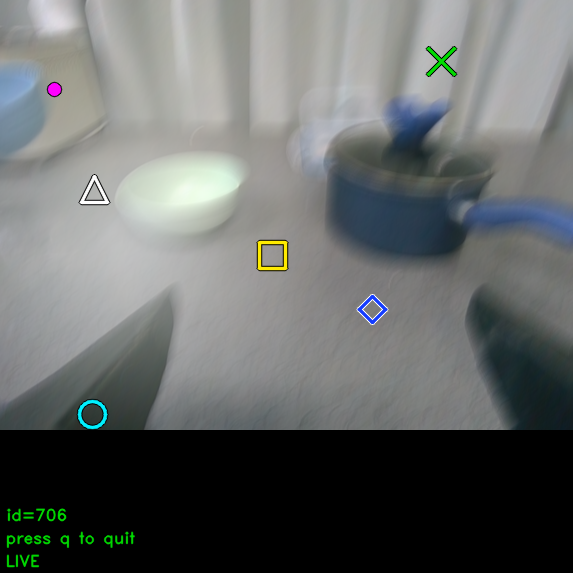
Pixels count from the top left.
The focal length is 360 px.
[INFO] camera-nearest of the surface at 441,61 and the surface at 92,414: surface at 92,414
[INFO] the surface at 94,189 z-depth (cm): 50.2
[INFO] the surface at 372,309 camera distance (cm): 29.9
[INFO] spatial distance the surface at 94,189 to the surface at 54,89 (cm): 21.5
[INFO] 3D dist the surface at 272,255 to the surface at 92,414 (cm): 30.1
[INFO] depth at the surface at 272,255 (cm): 36.4
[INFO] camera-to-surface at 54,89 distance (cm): 57.7
